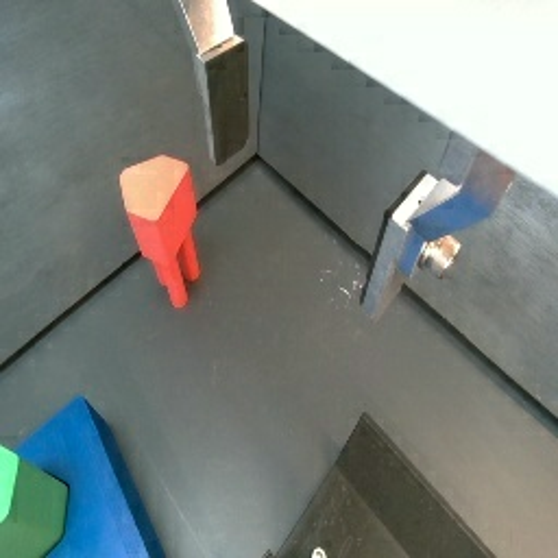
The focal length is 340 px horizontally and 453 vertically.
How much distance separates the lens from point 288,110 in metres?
0.404

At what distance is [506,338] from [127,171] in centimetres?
33.6

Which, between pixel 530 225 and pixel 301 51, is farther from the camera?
pixel 301 51

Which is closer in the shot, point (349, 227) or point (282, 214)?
point (349, 227)

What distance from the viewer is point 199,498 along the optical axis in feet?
0.847

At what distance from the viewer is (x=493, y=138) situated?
64 mm

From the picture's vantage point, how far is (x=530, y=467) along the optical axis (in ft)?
0.872

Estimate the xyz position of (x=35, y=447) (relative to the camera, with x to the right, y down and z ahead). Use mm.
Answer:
(-159, 84, 227)

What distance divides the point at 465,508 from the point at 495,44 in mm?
271

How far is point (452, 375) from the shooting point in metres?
0.301

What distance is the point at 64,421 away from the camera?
23.5cm

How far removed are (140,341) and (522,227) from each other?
34.5 centimetres

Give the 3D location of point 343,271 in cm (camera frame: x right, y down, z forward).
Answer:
(7.4, -0.8, 35.5)

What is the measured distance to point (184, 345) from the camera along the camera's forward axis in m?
0.318

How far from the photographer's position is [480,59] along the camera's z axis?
0.062m

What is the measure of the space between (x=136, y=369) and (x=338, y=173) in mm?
253

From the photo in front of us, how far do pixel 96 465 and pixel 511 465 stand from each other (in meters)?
0.307

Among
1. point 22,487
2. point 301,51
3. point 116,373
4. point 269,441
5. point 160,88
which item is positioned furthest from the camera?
point 301,51

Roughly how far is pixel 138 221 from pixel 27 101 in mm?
154

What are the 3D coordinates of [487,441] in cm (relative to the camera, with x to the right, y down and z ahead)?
(17.5, 9.8, 27.5)

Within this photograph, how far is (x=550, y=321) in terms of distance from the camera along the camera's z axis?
275 millimetres

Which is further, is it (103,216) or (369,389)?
(103,216)

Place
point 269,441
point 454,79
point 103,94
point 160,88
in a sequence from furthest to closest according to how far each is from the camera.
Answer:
point 160,88
point 103,94
point 269,441
point 454,79
